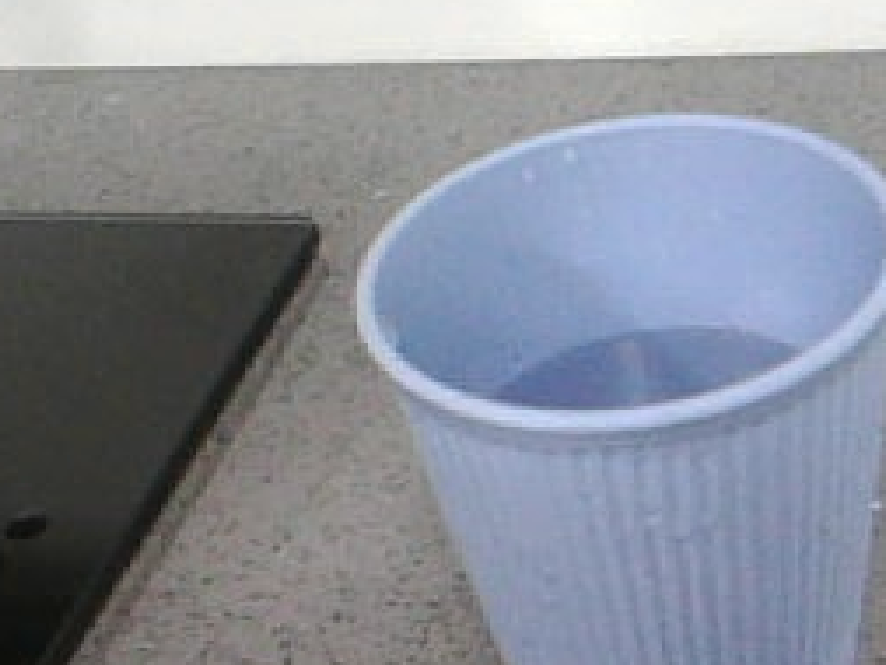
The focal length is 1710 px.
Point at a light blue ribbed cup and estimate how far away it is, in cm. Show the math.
Position in the image: (628, 316)
Edges: (418, 441), (873, 502)
Apparent span = √((873 − 418)² + (502 − 441)²) = 459 px
Actual span ≈ 7.1 cm
Distance from the camera = focal length × actual span / apparent span = 1710 × 7.1 / 459 = 26.5 cm
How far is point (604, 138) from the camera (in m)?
0.279
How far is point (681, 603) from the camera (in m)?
0.251
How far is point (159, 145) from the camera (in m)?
0.527
